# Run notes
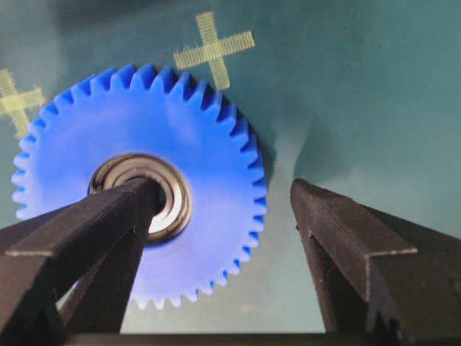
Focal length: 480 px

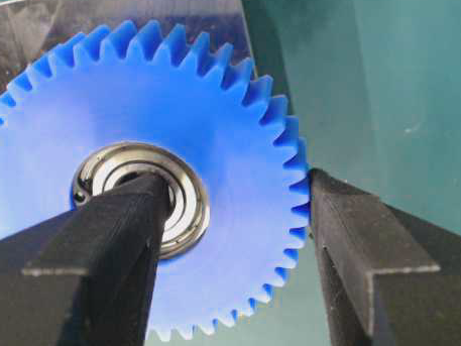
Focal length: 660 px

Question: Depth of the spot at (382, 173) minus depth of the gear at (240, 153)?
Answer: ~10.7 cm

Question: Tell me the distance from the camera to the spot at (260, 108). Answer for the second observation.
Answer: ~14.9 cm

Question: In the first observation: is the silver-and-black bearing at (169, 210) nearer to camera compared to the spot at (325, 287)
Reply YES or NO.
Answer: NO

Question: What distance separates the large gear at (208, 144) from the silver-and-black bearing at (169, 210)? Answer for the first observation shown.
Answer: ~2.9 cm

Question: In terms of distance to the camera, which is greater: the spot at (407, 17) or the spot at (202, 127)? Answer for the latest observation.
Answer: The spot at (407, 17)

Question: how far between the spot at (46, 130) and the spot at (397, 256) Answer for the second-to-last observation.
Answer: ~11.2 cm

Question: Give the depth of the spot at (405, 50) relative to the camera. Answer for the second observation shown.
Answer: ~24.5 cm

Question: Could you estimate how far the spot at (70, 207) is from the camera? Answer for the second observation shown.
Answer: ~16.3 cm

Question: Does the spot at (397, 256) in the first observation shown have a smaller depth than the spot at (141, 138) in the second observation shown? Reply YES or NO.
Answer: YES

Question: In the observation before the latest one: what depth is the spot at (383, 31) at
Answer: ~15.6 cm

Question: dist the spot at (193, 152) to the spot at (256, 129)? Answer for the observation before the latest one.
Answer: ~2.7 cm

